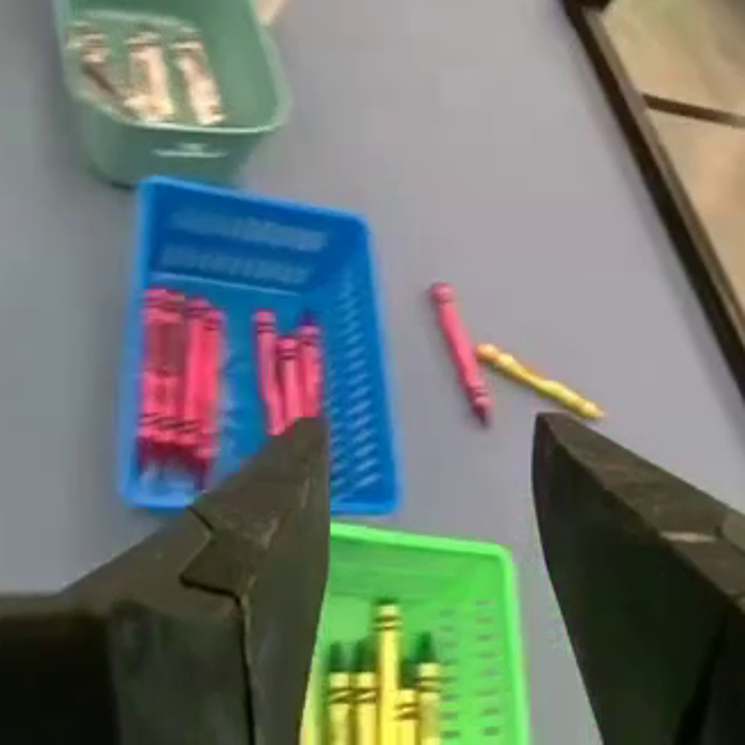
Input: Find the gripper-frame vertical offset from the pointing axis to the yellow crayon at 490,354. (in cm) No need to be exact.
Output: down: 11
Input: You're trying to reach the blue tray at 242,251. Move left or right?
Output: left
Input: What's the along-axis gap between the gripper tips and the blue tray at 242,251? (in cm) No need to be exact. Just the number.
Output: 27
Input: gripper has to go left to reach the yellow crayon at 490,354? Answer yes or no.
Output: No.
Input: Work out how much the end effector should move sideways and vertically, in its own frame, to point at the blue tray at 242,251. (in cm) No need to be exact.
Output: left: 7 and down: 4
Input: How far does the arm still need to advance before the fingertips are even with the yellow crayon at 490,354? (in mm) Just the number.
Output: 303
